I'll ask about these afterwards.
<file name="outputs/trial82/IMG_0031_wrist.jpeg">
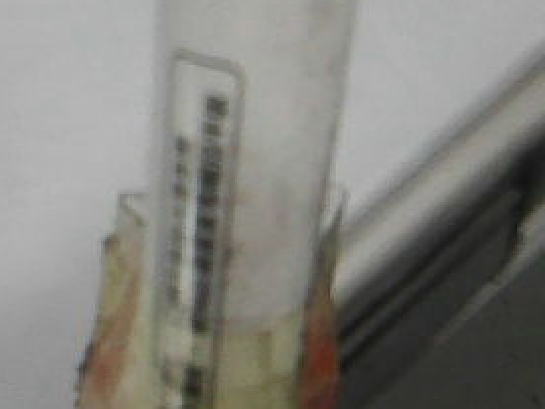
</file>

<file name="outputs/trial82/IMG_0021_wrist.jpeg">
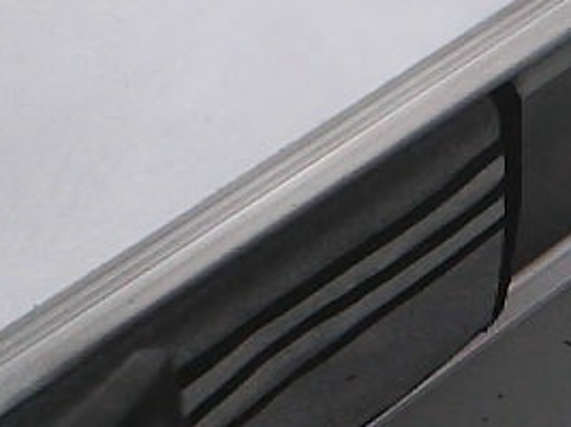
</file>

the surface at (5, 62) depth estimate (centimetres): 26
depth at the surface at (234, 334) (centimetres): 43
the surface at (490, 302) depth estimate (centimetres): 62
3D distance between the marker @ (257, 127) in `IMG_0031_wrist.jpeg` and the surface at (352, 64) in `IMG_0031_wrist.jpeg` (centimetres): 16
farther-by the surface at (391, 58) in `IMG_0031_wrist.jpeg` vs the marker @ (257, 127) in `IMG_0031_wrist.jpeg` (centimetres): 16
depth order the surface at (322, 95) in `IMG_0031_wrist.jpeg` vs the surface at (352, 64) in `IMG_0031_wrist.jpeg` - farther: surface at (352, 64) in `IMG_0031_wrist.jpeg`
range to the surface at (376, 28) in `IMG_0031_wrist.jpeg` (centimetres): 22
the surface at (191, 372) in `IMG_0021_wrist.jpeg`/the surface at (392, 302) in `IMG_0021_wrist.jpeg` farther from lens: surface at (392, 302) in `IMG_0021_wrist.jpeg`
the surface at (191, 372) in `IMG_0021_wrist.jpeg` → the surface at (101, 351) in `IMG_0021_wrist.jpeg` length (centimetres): 14
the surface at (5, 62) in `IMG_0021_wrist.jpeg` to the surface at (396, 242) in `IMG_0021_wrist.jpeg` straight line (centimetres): 23
